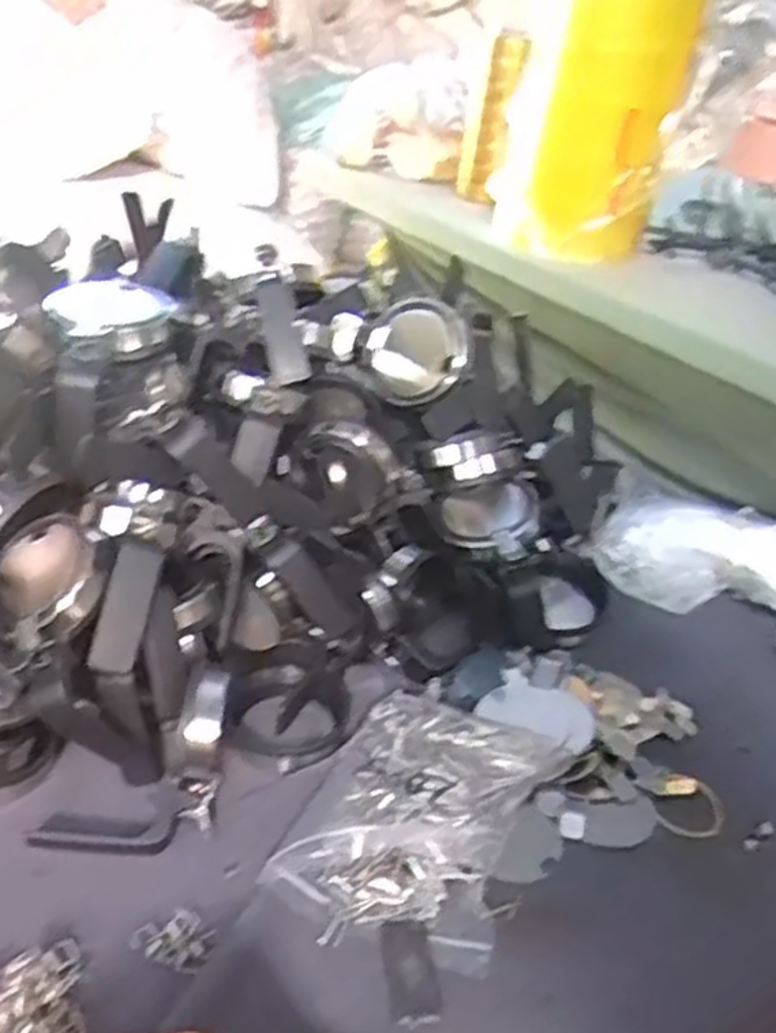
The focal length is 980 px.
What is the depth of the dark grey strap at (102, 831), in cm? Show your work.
Endpoints: (28, 835), (176, 835)
Physical span ~ 7.5 cm
Span in the image = 176 - 28 = 148 px
Depth = focal length * physical span / span in the image = 980 * 7.5 / 148 = 49.7 cm
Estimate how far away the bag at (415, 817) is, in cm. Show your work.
Endpoints: (485, 720), (324, 943)
Physical span ~ 14.8 cm
Span in the image = sqrt((485 - 324)**2 + (943 - 720)**2) = 275 px
Depth = focal length * physical span / span in the image = 980 * 14.8 / 275 = 52.7 cm
